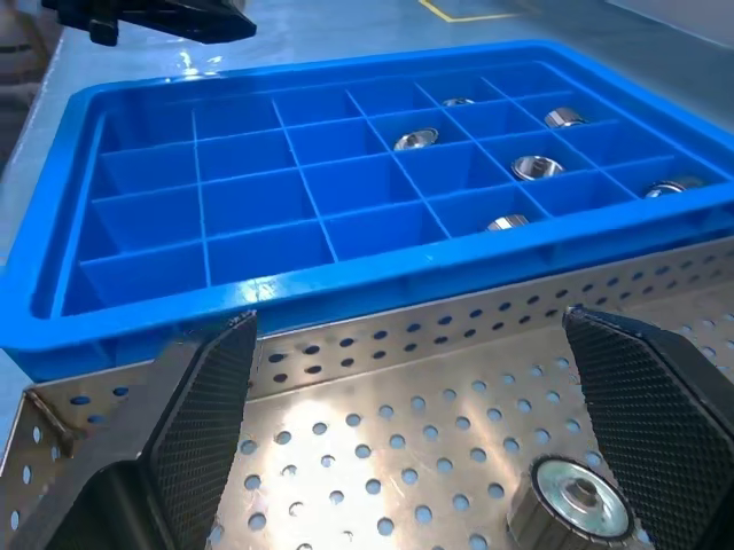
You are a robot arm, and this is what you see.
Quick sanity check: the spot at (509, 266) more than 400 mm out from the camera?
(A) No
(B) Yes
(A) No
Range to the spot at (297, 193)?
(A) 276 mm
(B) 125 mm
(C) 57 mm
(A) 276 mm
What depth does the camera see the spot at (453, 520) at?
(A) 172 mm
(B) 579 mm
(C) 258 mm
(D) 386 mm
(A) 172 mm
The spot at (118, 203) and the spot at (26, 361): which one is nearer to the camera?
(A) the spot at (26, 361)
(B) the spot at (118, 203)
(A) the spot at (26, 361)
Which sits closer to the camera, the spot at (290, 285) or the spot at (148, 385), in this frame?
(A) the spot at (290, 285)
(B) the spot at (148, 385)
(B) the spot at (148, 385)
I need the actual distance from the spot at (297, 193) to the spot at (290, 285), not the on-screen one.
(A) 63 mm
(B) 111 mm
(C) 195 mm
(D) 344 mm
(B) 111 mm
